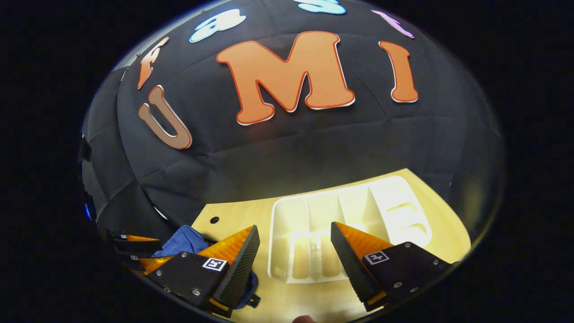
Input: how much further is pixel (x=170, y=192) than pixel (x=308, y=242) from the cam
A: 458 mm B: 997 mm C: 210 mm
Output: C: 210 mm
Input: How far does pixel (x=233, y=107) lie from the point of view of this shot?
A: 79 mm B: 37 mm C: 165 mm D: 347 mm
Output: D: 347 mm
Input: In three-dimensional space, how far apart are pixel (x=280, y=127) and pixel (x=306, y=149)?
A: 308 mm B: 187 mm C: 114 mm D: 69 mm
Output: C: 114 mm
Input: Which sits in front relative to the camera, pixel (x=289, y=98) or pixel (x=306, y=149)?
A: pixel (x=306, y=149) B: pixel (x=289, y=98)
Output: B: pixel (x=289, y=98)
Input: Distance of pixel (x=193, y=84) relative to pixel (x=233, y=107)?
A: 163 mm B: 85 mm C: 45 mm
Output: A: 163 mm
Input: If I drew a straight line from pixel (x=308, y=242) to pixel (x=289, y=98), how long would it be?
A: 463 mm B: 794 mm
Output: A: 463 mm
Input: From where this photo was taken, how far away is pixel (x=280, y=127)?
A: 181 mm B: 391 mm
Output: B: 391 mm
